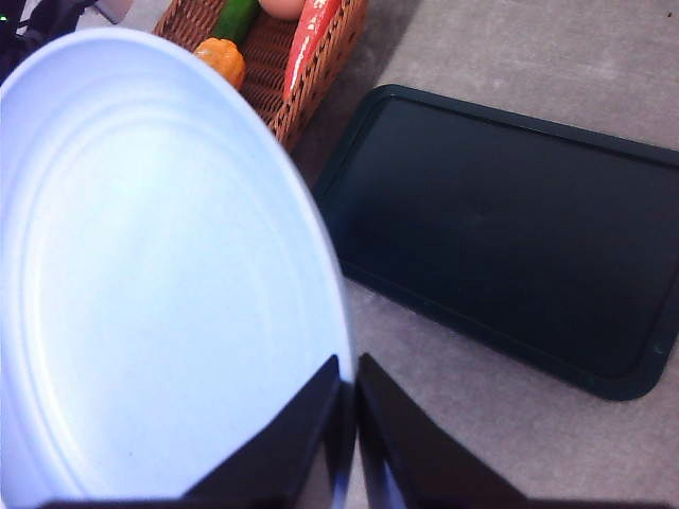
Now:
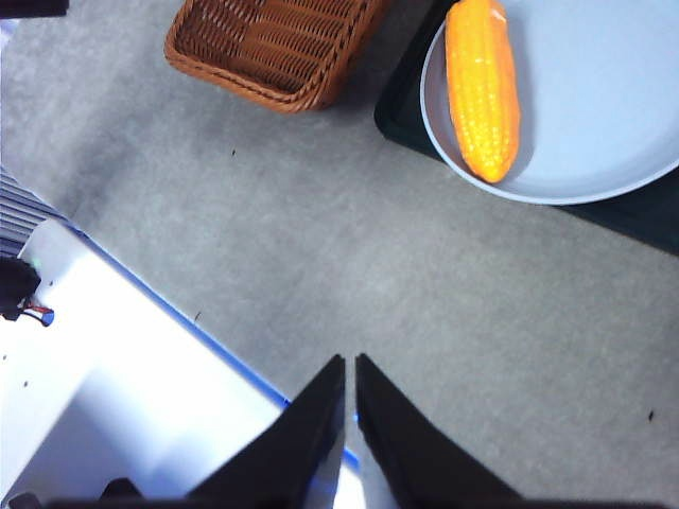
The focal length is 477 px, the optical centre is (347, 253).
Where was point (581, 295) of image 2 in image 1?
[503, 438]
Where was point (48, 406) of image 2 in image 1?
out of view
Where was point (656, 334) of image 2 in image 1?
[579, 485]
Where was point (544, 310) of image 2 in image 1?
hidden
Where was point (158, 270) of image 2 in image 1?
hidden
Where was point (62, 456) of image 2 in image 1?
out of view
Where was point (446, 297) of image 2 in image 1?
hidden
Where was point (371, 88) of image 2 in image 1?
hidden
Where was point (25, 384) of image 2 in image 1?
out of view
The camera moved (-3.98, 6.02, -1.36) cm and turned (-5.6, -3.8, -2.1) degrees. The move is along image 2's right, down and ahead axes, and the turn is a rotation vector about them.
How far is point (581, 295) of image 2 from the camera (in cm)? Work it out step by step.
Same point in image 1: (503, 438)
Lens distortion: small
Corrected for the turn = (503, 438) rotated by (5.6, 3.8, 2.1) degrees = (527, 396)
Shift in y = 396 - 295 = 101 px
Pixels from centre = 396 - 253 = 143 px
Depth = (focal length * move down - pixels from centre * move ahead) / shift = (477 * 6.02 - 143 * (-1.36)) / 101 = (2871.54 - (-194.48)) / 101 = 3066.02 / 101 = 30.4 cm
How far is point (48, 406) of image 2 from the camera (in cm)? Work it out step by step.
Same point in image 1: out of view, so can't triangulate
Depth by eye: about 46.5 cm
